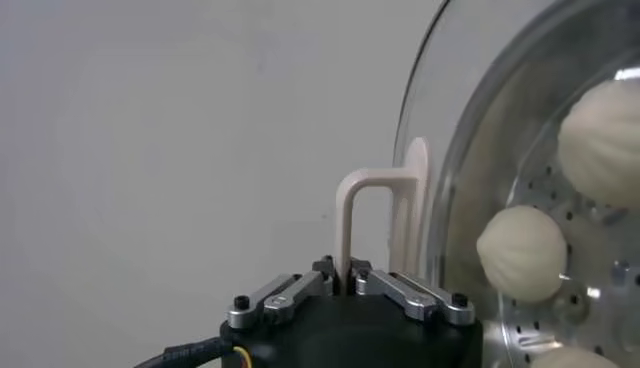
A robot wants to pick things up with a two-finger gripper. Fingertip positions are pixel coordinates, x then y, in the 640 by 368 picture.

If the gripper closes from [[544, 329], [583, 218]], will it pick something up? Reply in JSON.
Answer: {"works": false, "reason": "slips"}

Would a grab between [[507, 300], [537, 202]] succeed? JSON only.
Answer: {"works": true}

